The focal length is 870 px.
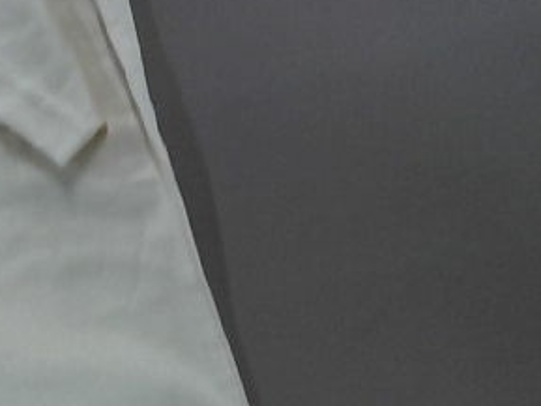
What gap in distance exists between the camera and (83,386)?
33.6cm

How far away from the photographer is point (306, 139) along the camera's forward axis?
0.336m

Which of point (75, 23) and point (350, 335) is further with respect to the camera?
point (75, 23)

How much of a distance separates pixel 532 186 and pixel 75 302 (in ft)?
0.589

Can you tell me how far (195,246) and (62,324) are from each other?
60 millimetres

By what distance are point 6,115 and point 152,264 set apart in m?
0.087

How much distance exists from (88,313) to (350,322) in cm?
10.1

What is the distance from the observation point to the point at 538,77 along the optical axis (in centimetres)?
32.7

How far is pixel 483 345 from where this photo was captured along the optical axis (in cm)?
32.3

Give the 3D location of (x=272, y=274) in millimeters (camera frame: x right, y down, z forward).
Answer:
(1, 27, 334)

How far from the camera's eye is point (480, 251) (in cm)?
32.5

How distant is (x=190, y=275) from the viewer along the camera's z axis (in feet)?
1.105

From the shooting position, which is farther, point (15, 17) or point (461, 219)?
point (15, 17)

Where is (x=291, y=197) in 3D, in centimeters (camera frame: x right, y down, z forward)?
(0.8, -0.2, 33.5)

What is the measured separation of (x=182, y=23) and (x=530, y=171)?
147 mm

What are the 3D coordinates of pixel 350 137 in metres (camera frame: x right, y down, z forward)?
(0.031, -0.025, 0.334)

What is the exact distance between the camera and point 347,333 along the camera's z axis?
329 millimetres

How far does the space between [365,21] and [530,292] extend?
119 millimetres

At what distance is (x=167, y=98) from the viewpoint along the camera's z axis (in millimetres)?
344

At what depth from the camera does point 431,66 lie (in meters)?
0.332
